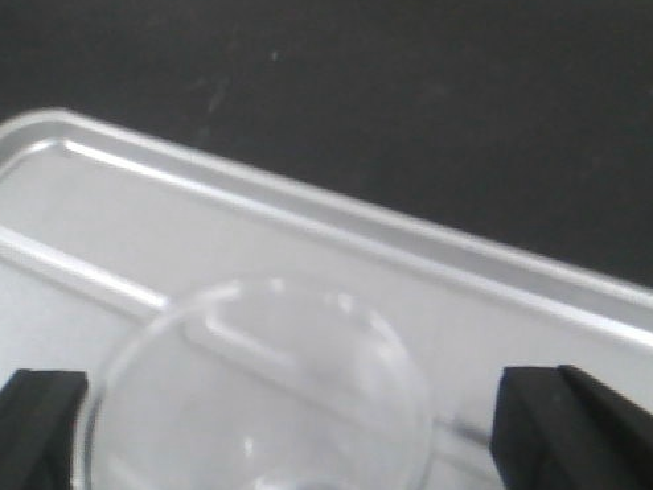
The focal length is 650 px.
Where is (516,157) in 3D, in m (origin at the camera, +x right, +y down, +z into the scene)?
(0.062, -0.029, 0.217)

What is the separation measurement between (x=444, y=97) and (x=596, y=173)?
0.061 meters

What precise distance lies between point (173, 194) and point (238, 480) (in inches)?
3.78

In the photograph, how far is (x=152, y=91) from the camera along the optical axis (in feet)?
0.827

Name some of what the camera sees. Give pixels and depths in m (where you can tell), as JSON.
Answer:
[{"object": "small clear beaker", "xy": [257, 421]}, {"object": "silver tray", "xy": [270, 230], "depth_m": 0.190}]

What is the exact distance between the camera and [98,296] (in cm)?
17.7

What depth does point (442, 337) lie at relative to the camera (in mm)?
163

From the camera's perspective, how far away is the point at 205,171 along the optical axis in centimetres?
21.3

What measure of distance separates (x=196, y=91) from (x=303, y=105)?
0.043 meters

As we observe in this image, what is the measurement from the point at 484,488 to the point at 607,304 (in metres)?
0.064

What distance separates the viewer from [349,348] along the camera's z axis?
0.176 metres

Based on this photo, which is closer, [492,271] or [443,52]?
[492,271]

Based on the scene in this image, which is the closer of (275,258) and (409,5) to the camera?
(275,258)

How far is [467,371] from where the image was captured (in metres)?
0.156

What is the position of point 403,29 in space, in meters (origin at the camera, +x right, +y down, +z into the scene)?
(0.032, -0.090, 0.275)

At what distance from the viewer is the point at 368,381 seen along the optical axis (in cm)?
16.8

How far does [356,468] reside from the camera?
5.53 inches
